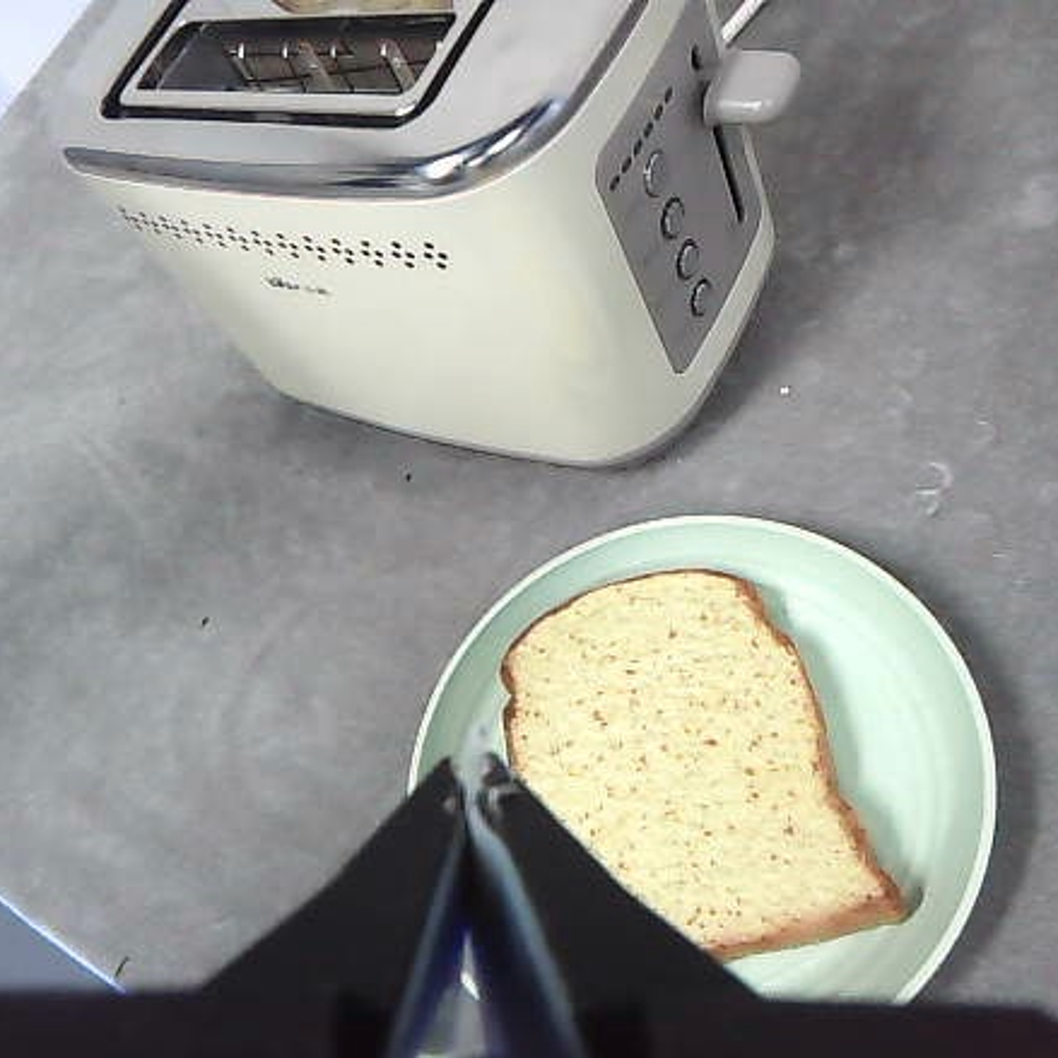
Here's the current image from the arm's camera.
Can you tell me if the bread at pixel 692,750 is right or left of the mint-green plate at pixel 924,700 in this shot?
left

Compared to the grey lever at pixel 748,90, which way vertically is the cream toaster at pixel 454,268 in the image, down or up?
down

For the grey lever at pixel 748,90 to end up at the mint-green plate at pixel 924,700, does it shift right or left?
right

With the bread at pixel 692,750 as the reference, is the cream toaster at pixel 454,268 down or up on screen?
up

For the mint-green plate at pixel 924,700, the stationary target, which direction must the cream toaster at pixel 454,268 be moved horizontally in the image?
right

